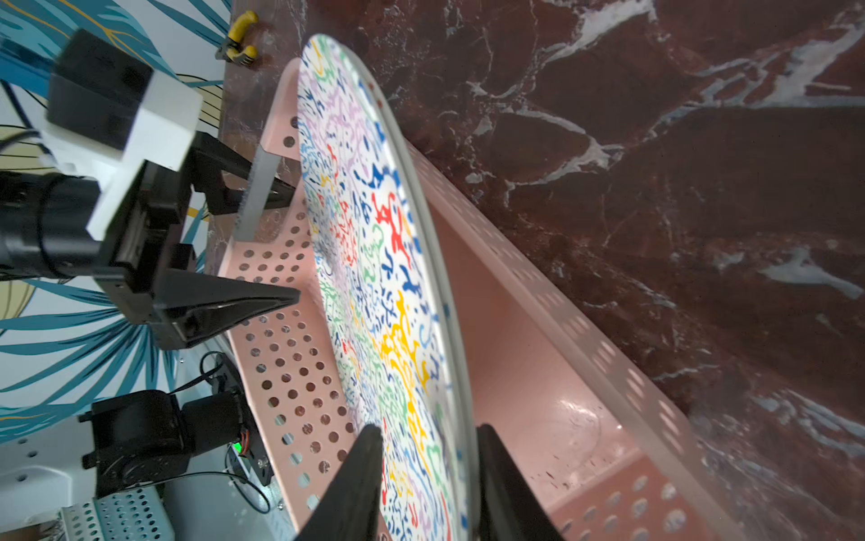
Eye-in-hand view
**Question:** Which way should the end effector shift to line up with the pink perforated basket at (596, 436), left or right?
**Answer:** right

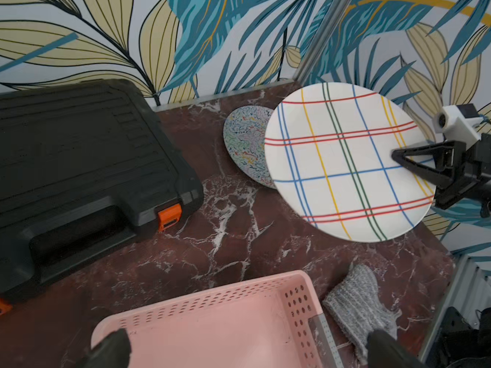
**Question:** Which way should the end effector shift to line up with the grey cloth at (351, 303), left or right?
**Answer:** right

